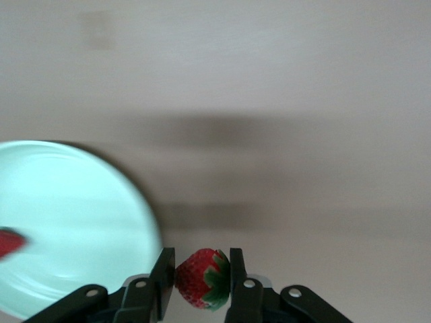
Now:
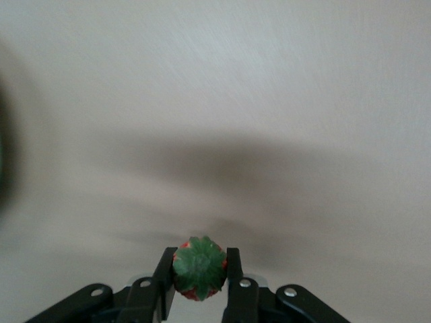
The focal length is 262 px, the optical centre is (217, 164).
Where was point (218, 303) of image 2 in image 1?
hidden
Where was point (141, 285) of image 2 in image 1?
on the gripper
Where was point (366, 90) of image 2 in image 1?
[407, 147]
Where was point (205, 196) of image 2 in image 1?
[299, 236]
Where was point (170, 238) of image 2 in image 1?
[277, 268]
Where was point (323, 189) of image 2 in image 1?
[384, 216]
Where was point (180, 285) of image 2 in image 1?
moved
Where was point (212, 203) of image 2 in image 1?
[305, 239]
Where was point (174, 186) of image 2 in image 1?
[277, 233]
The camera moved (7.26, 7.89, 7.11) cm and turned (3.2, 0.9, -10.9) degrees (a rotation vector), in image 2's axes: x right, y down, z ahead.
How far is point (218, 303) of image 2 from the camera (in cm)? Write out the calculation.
In image 1: hidden, so can't triangulate
Depth by eye ~ 21.0 cm
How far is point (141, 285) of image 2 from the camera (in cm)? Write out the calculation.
In image 1: it moves with the camera, so can't triangulate
Depth by eye ~ 11.6 cm
